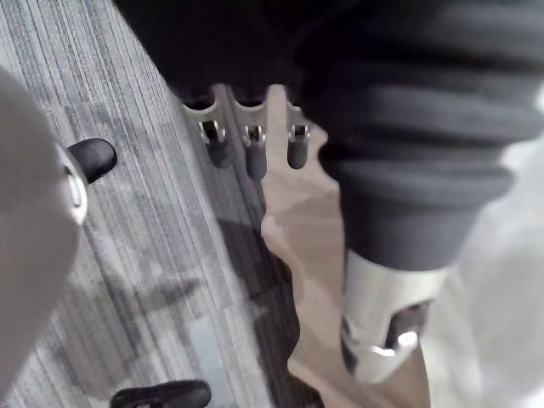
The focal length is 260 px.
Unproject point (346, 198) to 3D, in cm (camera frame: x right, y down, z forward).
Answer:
(1.7, -0.3, 6.5)

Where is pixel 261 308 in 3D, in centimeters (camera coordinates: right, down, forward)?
(-4.8, 25.7, 68.4)

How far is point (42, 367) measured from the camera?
0.476 metres

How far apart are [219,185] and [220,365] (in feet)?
1.476

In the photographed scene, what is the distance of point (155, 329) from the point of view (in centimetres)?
57.1

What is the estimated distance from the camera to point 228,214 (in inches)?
25.49

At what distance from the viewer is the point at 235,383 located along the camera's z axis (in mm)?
662

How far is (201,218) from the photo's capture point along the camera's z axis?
0.615 m

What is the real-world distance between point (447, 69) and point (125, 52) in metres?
0.670

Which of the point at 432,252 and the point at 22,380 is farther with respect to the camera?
the point at 22,380

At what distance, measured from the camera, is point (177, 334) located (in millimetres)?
592

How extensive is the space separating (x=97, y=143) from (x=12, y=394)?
487mm

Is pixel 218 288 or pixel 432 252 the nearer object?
pixel 432 252

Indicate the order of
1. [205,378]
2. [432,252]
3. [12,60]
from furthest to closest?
[205,378]
[12,60]
[432,252]

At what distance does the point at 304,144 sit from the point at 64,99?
22.22 inches

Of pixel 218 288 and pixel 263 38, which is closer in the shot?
pixel 263 38

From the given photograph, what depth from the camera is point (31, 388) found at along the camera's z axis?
0.468 metres

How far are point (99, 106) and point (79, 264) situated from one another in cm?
31.4

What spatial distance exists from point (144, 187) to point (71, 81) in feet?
0.769

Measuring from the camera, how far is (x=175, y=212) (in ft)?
1.930

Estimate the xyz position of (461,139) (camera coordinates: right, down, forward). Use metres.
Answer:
(0.036, -0.014, 0.051)

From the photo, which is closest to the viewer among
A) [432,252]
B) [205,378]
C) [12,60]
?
[432,252]

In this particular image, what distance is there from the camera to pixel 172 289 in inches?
23.07
